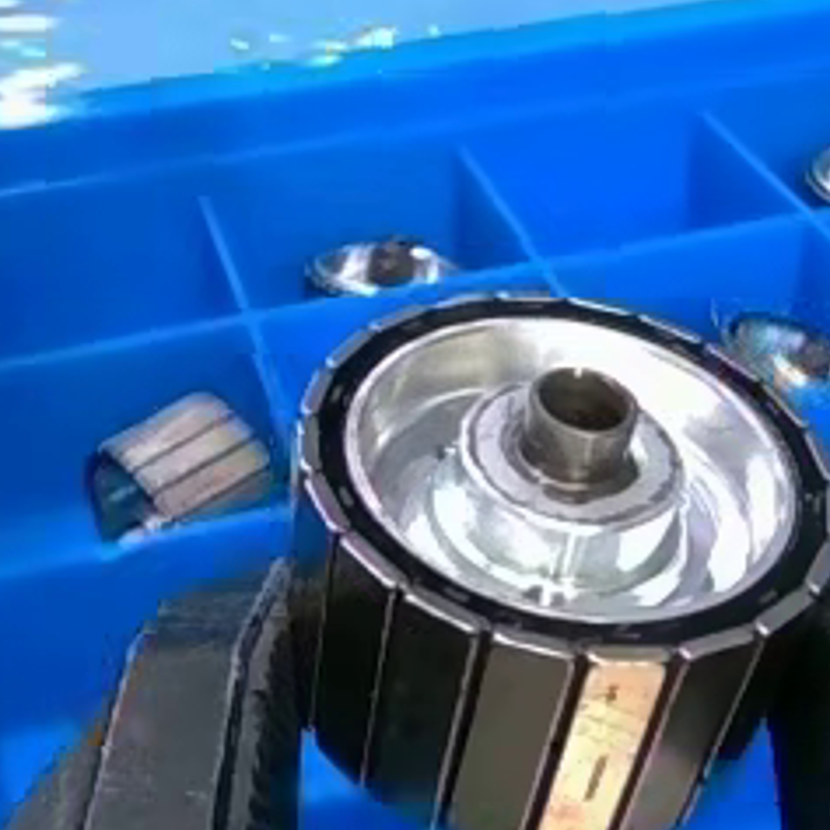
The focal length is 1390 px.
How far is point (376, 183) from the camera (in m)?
0.28
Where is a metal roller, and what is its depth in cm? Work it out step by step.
Location: (565, 520)
Edge pixels: (299, 576), (828, 576)
Size in pixels = 828 - 299 = 529 px
Physical size ≈ 3.4 cm
Depth = focal length * physical size / size in pixels = 1390 * 3.4 / 529 = 8.9 cm
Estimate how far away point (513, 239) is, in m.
0.26
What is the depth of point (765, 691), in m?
0.09
